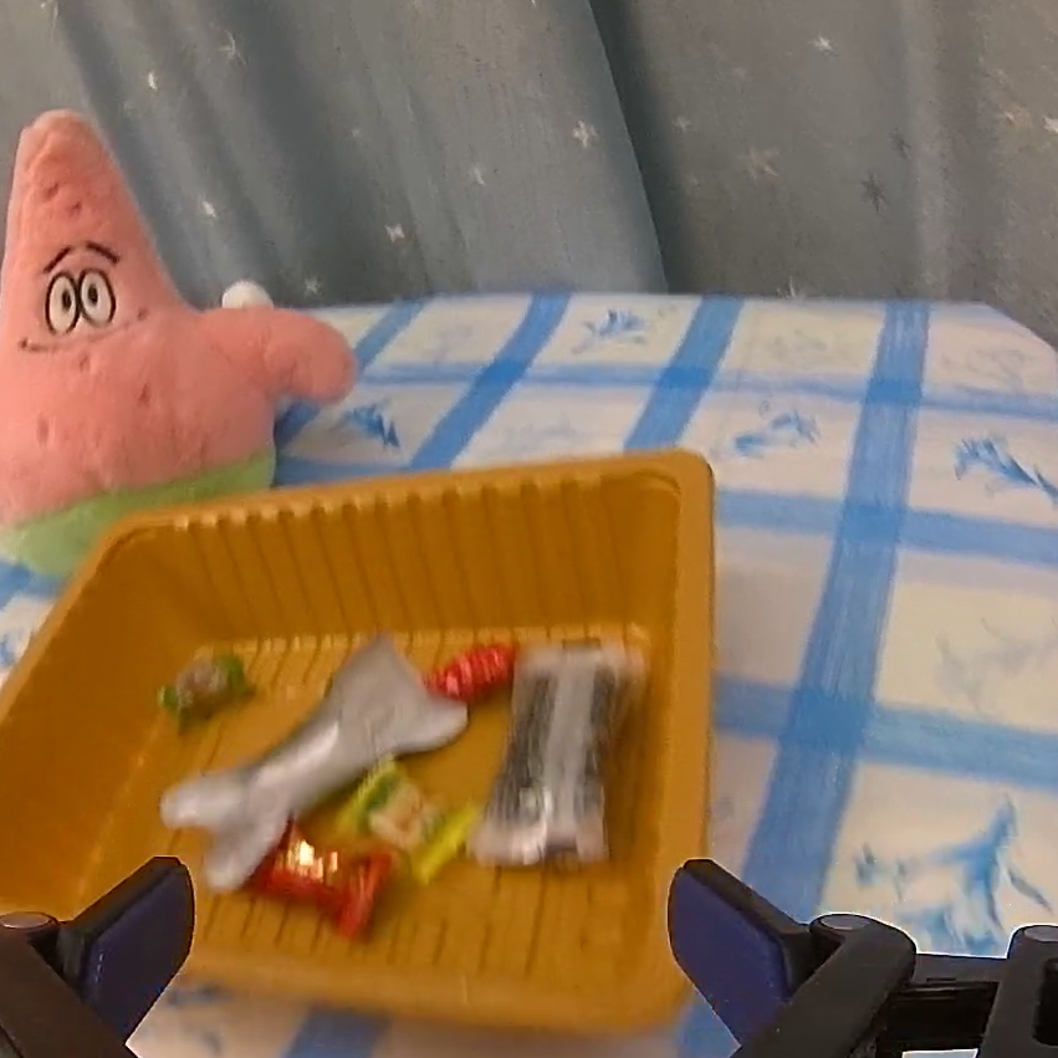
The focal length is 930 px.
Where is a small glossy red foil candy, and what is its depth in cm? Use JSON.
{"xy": [485, 669], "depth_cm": 35.4}
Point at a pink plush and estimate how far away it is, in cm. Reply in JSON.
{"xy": [106, 383], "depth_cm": 40.9}
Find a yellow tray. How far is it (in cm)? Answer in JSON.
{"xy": [444, 562], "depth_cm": 37.5}
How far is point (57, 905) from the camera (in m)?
0.343
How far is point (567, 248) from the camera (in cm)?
57.1
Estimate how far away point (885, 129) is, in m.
0.465
